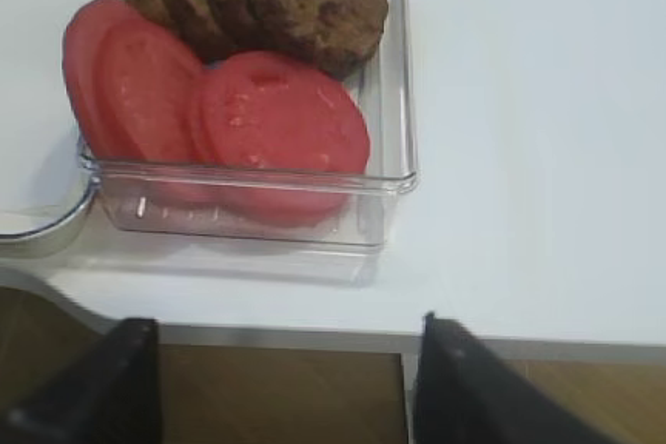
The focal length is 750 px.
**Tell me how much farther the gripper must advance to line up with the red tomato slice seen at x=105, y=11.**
0.222 meters

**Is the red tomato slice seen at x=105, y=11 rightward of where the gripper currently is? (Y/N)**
N

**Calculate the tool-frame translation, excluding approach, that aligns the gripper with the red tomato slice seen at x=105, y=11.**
left: 0.076 meters, up: 0.032 meters

